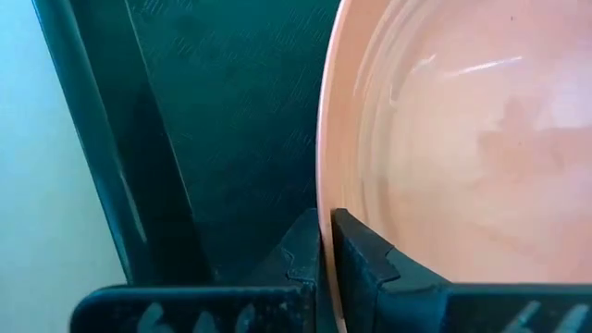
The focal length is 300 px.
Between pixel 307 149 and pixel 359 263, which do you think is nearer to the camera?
pixel 359 263

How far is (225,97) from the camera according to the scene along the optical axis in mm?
132

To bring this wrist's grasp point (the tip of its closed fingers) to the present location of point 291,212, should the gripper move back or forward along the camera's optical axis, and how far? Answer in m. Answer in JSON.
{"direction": "forward", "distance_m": 0.027}

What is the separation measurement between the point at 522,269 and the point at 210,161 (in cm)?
14.5

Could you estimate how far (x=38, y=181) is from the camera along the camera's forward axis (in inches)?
4.92

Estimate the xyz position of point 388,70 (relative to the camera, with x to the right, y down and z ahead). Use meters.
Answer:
(0.035, -0.039, 0.117)

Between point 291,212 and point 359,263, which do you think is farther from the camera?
point 291,212

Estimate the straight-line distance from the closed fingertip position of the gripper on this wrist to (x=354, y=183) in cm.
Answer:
1.9

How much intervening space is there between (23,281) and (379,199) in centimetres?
15.3

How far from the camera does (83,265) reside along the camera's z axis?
5.05 inches

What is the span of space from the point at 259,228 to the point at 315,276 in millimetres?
77

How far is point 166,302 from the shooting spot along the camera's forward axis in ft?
0.115

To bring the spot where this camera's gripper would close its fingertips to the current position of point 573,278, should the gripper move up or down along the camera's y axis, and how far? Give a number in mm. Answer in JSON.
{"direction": "down", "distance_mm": 28}

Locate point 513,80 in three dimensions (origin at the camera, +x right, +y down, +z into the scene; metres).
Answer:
(0.091, -0.038, 0.126)

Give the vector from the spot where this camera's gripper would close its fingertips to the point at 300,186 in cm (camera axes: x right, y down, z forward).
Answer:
(-0.9, -1.1, 2.8)

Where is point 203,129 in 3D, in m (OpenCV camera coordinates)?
(-0.042, -0.018, 0.132)

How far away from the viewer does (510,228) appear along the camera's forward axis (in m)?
0.131

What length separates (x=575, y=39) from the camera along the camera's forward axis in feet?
0.402

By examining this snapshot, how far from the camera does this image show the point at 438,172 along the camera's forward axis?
12.7 centimetres

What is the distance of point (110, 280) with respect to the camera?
0.428 ft

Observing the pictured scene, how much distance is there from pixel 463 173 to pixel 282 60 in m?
0.093

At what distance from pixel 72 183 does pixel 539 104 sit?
0.203 meters

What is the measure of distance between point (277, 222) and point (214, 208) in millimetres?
29

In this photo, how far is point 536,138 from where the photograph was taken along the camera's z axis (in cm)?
12.8
